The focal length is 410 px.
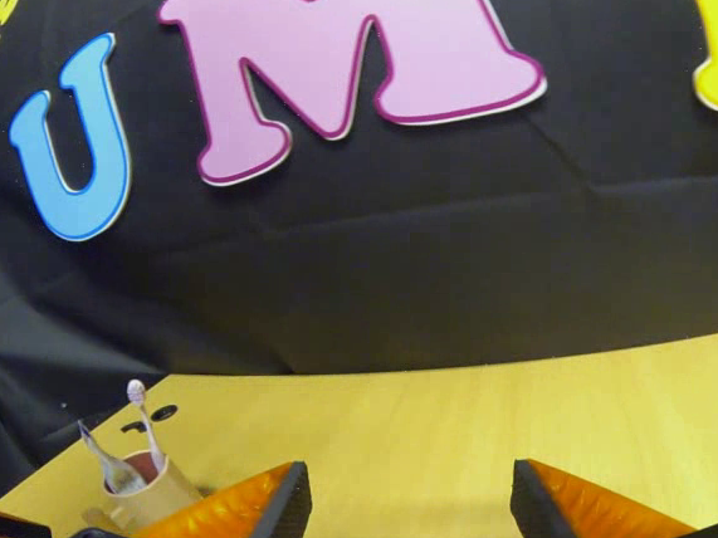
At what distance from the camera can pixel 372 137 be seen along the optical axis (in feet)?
1.230

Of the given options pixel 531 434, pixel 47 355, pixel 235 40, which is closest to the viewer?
pixel 531 434

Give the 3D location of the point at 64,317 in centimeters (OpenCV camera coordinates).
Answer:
(-63.7, 10.3, 69.8)

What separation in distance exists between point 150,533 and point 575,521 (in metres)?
0.123

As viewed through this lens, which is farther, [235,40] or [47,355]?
[47,355]

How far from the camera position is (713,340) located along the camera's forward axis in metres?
0.331

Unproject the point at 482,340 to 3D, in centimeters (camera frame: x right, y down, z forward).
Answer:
(14.2, 9.3, 44.7)

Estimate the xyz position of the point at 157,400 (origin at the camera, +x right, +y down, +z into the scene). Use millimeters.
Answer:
(-357, 251, 612)

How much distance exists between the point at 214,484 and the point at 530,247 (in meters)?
0.434

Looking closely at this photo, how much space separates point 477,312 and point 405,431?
0.166 m

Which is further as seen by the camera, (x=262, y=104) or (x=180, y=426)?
(x=180, y=426)

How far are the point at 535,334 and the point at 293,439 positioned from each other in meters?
0.306

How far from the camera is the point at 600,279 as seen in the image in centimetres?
36.6

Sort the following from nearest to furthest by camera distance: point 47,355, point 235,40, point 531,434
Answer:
point 531,434 → point 235,40 → point 47,355

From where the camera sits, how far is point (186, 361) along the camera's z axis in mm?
650

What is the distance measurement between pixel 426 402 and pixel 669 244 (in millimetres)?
328

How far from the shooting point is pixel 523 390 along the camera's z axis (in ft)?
1.283

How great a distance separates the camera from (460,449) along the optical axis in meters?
0.329

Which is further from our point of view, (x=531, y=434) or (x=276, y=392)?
(x=276, y=392)

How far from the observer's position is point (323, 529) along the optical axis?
0.266 metres

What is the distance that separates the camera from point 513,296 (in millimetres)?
407

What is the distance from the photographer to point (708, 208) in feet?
0.949

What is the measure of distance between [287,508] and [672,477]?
0.288 m
